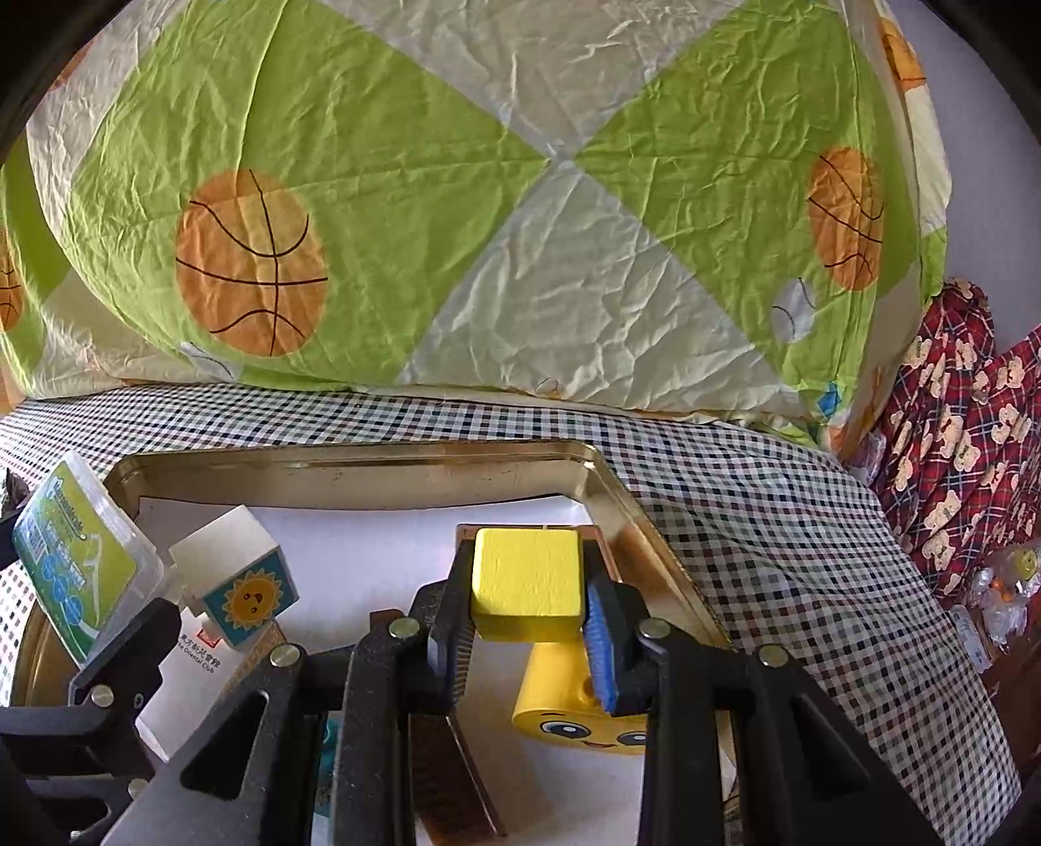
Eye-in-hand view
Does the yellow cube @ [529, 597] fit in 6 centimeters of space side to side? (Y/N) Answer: Y
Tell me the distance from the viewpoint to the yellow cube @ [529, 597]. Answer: Roughly 9.5 centimeters
